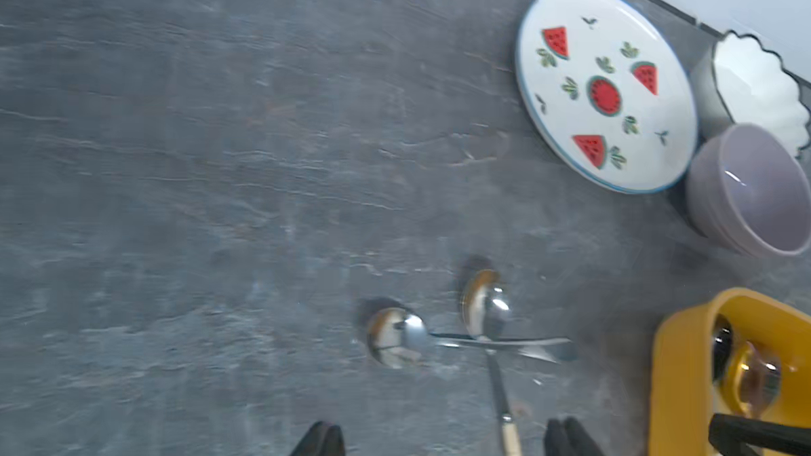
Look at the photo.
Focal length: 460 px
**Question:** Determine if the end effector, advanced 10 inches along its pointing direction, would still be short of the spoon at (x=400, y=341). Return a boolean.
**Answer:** False

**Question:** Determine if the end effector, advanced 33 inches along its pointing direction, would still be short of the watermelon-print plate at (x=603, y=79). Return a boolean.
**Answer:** False

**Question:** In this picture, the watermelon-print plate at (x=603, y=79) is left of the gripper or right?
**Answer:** Right.

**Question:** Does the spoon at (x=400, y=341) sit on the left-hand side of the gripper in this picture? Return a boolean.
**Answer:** True

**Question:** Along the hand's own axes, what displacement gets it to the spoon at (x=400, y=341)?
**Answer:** 1.1 inches to the left, 5.3 inches down, 6.3 inches forward.

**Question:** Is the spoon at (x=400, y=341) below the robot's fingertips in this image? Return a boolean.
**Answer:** False.

